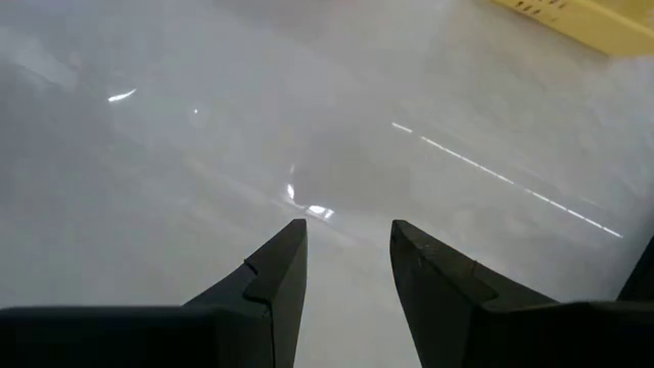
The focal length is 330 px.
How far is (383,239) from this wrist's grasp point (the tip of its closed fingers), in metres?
0.18

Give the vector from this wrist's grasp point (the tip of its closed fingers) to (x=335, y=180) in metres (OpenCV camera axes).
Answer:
(-0.003, -0.021, 0.172)

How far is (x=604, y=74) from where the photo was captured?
262mm

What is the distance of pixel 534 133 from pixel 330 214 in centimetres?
17.9

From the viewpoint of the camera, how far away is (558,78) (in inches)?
10.39

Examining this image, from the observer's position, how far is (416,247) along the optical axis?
8.5 cm

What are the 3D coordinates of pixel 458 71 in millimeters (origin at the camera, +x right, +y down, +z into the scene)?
(107, -91, 268)

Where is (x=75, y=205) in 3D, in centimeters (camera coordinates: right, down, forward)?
(-22.8, 2.1, 30.1)

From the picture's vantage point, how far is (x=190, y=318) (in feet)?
0.11

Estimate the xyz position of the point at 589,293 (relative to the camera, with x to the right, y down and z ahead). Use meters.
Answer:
(0.218, 0.092, 0.274)

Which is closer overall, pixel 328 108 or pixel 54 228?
pixel 328 108

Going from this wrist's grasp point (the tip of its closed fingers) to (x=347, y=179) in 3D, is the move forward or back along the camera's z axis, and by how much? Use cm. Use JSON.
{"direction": "forward", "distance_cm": 17.1}

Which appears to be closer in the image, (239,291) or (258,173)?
(239,291)

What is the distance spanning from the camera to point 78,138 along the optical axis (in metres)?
0.30

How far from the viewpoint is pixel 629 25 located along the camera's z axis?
0.21 m

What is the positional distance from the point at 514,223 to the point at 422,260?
23.5cm

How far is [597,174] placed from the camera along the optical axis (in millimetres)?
267

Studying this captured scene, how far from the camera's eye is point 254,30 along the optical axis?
27.7 centimetres

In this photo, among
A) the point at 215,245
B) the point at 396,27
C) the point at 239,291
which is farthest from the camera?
the point at 215,245

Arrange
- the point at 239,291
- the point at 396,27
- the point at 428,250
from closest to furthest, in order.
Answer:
the point at 239,291, the point at 428,250, the point at 396,27

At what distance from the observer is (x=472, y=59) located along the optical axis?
267 millimetres

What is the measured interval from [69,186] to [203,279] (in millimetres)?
149

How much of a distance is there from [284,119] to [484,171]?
17.1 cm

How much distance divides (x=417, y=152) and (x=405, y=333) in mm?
156

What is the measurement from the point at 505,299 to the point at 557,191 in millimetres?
262

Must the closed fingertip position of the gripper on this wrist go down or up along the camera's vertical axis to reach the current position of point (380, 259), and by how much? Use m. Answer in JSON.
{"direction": "down", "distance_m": 0.046}

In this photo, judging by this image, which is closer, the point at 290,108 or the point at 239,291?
the point at 239,291
